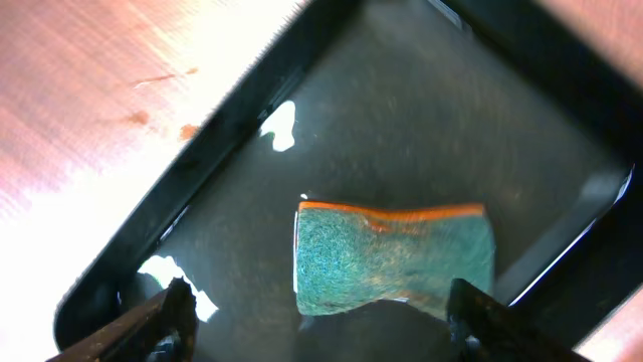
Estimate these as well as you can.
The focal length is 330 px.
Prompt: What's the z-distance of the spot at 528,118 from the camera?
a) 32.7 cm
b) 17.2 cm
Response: b

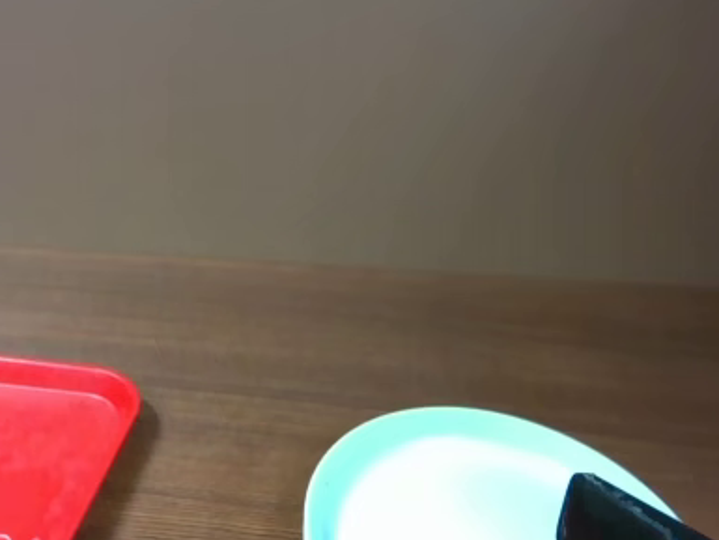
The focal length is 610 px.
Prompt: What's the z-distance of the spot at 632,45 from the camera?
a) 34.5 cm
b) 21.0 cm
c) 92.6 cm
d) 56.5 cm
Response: d

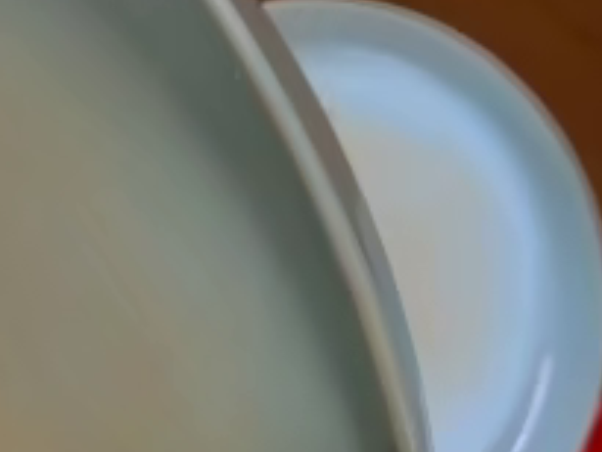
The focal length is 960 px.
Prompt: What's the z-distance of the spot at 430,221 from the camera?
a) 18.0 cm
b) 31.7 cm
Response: b

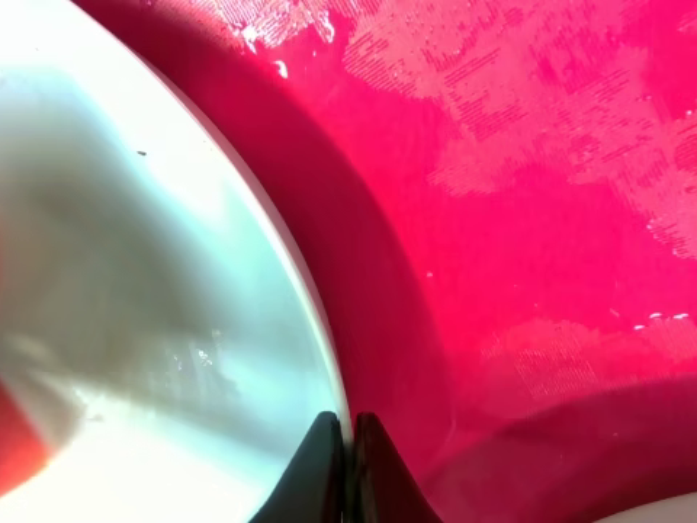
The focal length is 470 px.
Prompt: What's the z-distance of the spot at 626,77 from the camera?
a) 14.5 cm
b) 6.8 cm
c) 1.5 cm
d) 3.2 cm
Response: b

